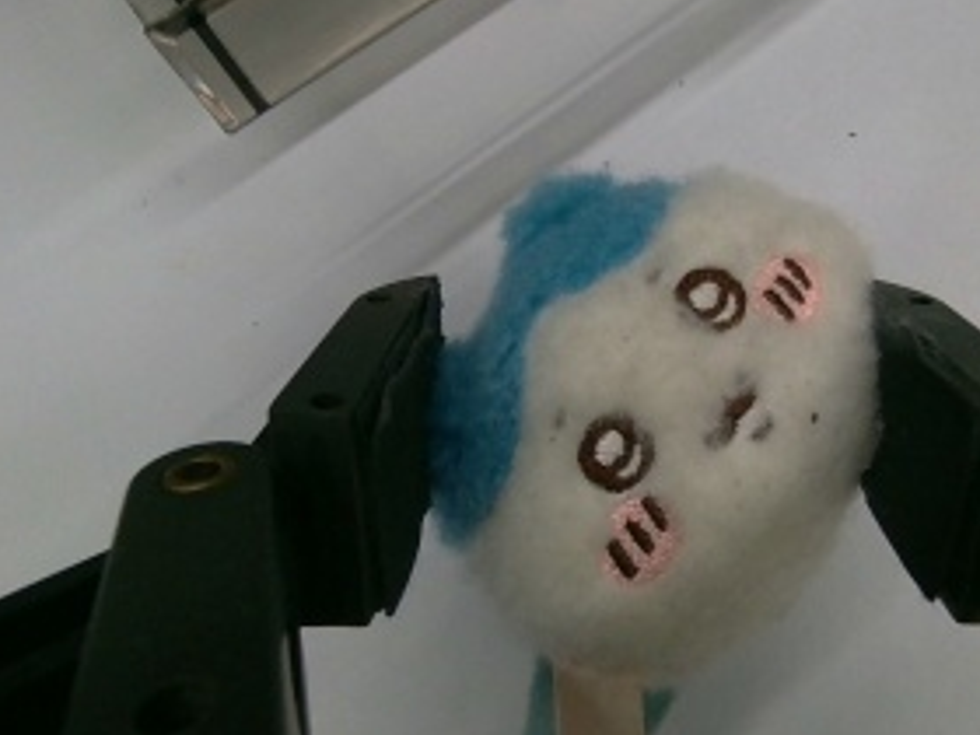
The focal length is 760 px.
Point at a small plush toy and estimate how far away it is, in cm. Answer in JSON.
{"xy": [656, 425], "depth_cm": 7.4}
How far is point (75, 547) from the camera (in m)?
0.140
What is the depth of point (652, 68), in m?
0.168
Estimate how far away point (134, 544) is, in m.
0.061
